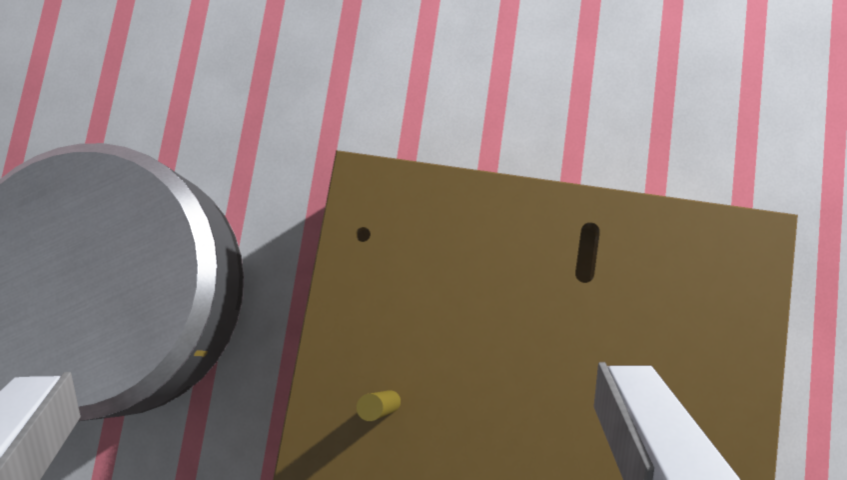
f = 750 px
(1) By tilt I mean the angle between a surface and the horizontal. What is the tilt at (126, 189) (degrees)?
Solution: 0°
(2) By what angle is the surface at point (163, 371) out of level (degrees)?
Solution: 45°
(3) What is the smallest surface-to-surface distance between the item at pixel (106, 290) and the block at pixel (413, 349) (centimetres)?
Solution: 3.1cm
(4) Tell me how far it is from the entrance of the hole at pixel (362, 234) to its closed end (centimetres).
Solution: 0.4cm
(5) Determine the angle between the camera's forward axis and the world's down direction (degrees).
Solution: 11°
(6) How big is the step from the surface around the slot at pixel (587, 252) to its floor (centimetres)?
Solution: 0.9cm
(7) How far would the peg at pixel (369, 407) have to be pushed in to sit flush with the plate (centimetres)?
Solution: 3.7cm
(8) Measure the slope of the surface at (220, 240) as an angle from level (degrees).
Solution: 90°
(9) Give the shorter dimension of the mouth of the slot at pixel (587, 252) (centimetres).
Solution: 0.5cm
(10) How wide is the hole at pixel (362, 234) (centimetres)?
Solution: 0.4cm
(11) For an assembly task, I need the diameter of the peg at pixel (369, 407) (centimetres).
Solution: 0.6cm
